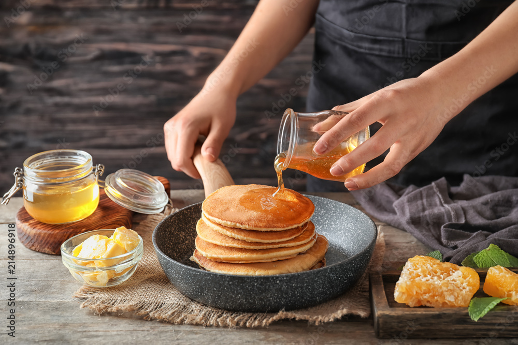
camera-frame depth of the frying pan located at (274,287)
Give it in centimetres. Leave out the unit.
64.8
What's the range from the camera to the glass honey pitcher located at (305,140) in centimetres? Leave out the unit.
73.0
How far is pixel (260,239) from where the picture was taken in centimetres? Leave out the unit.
68.8
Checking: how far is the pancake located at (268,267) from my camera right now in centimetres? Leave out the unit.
69.3
